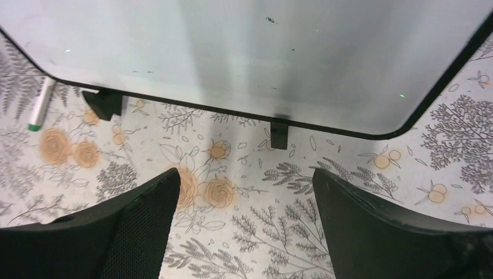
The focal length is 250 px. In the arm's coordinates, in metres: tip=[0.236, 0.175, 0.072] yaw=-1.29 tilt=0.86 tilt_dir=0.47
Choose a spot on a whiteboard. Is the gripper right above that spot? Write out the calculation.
Whiteboard: at (331, 63)
Going straight down, the gripper lands at: (265, 160)
Offset right in the image: about 0.047 m
Offset up in the image: about 0.060 m
Image right, in the arm's axes = (cos(yaw), sin(yaw)) = (cos(-1.29), sin(-1.29)) = (0.277, -0.961)
Image up, in the arm's axes = (-sin(yaw), cos(yaw)) = (0.961, 0.277)
Move = offset right * image right + offset up * image up = 0.047 * (0.277, -0.961) + 0.060 * (0.961, 0.277) = (0.071, -0.029) m
New position = tip + move = (0.236, 0.175) + (0.071, -0.029) = (0.307, 0.146) m
Length of the move = sqrt(0.071^2 + (-0.029)^2) = 0.077 m
Lined up (within 0.02 m)? 0.077 >= 0.02, so no
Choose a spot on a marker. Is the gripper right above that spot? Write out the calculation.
Marker: at (40, 108)
Going straight down, the gripper lands at: (265, 160)
Offset right in the image: about -0.233 m
Offset up in the image: about 0.051 m
Image right, in the arm's axes = (cos(yaw), sin(yaw)) = (cos(-1.29), sin(-1.29)) = (0.277, -0.961)
Image up, in the arm's axes = (-sin(yaw), cos(yaw)) = (0.961, 0.277)
Move = offset right * image right + offset up * image up = -0.233 * (0.277, -0.961) + 0.051 * (0.961, 0.277) = (-0.016, 0.238) m
New position = tip + move = (0.236, 0.175) + (-0.016, 0.238) = (0.220, 0.413) m
Length of the move = sqrt((-0.016)^2 + 0.238^2) = 0.239 m
Lined up (within 0.02 m)? 0.239 >= 0.02, so no
